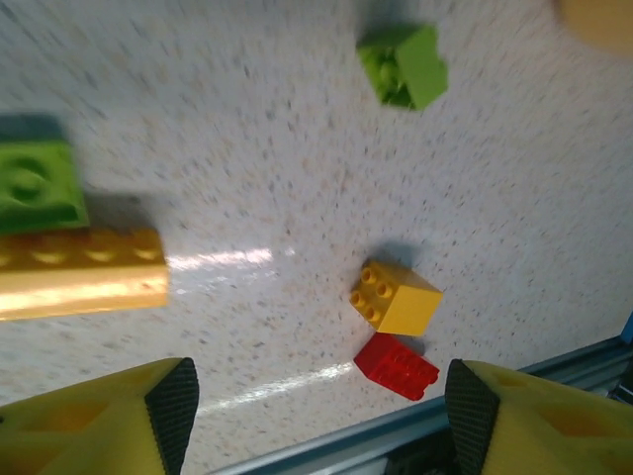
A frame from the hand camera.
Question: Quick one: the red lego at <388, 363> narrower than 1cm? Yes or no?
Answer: no

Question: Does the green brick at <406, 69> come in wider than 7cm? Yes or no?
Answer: no

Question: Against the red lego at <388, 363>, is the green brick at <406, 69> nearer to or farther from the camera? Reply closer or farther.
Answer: closer

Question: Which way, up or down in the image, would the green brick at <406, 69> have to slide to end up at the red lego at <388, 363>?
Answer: down

